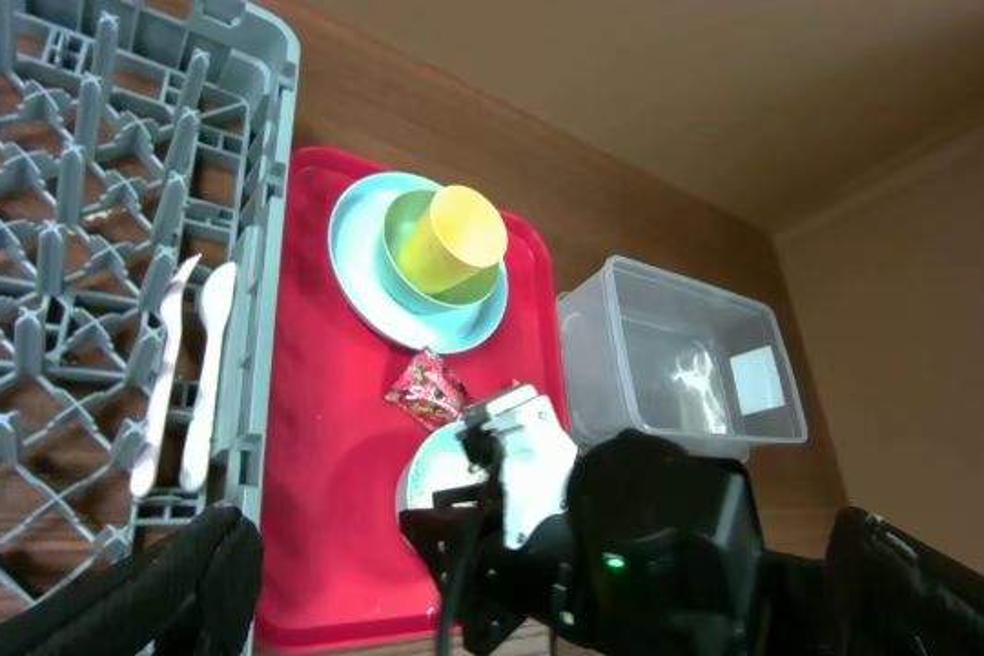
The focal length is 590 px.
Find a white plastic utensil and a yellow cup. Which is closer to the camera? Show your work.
White plastic utensil: at (217, 294), depth ≈ 39.7 cm
Yellow cup: at (456, 245), depth ≈ 48.2 cm
Compare the depths: 39.7 < 48.2
Answer: white plastic utensil
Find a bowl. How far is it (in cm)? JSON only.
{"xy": [472, 290], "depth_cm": 53.3}
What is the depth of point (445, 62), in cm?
68.4
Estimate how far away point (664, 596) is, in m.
0.230
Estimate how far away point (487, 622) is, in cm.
31.0
